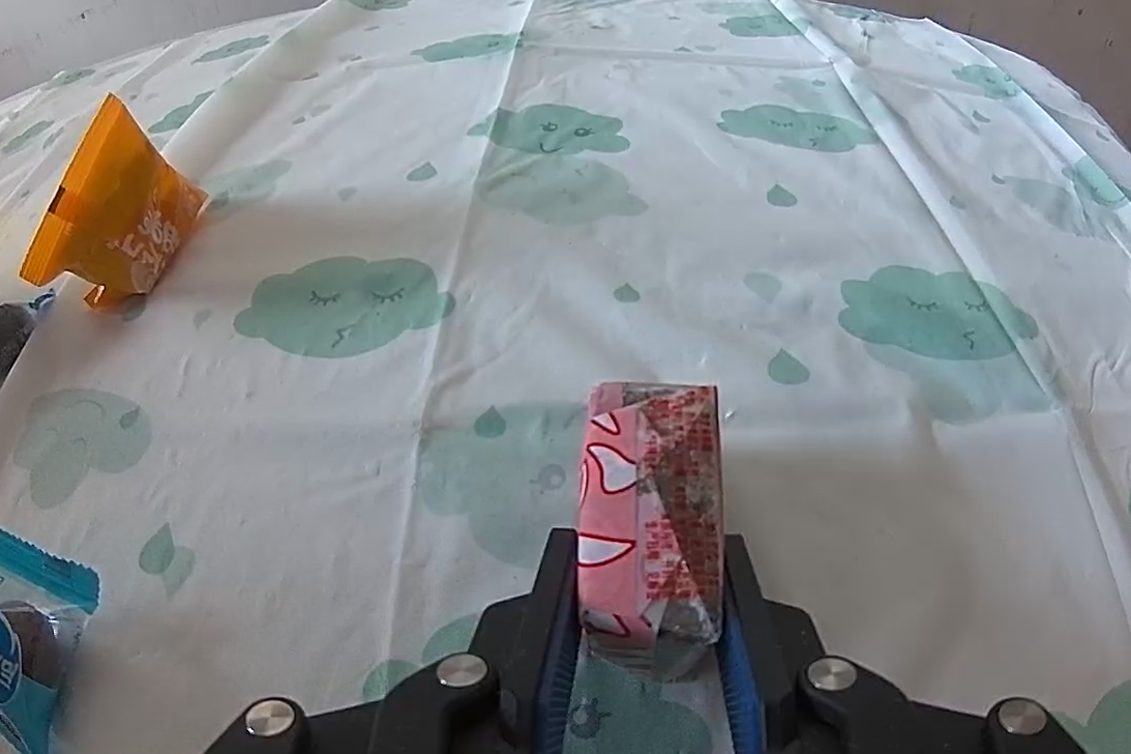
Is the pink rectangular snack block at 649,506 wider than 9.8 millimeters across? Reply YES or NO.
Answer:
YES
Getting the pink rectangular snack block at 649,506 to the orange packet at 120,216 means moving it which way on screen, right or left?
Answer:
left
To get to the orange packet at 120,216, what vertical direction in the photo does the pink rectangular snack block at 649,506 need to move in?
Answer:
up
